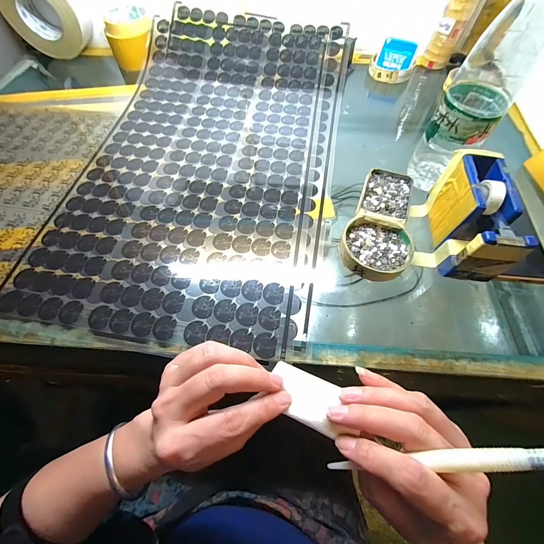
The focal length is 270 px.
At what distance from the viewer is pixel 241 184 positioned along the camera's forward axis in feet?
1.298

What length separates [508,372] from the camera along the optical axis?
0.282 meters

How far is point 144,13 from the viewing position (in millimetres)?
527

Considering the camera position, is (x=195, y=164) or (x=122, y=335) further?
(x=195, y=164)

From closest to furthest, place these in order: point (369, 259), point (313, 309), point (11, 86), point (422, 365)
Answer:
point (422, 365)
point (369, 259)
point (313, 309)
point (11, 86)

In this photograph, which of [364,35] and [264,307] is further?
[364,35]

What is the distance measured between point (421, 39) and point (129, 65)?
0.594 m

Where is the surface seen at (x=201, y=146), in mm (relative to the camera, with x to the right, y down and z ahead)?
(-115, -204, 438)

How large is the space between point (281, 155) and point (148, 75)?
33.0 cm

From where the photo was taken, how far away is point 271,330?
29.2 centimetres

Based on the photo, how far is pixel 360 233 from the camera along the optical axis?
1.131 ft

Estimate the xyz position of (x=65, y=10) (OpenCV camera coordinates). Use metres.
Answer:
(-0.390, -0.493, 0.498)

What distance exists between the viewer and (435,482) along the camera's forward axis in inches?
5.82

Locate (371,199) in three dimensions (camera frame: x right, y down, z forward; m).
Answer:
(0.133, -0.097, 0.372)

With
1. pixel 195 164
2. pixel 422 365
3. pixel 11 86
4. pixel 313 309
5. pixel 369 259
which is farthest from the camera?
pixel 11 86

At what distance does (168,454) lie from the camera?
0.161m

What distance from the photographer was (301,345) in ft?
0.939

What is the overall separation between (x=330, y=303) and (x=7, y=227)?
48.9 cm

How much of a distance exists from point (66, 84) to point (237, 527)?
0.946 meters

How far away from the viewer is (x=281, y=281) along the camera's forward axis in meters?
0.319

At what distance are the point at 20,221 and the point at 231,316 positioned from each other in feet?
1.062

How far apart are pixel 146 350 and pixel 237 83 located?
496mm
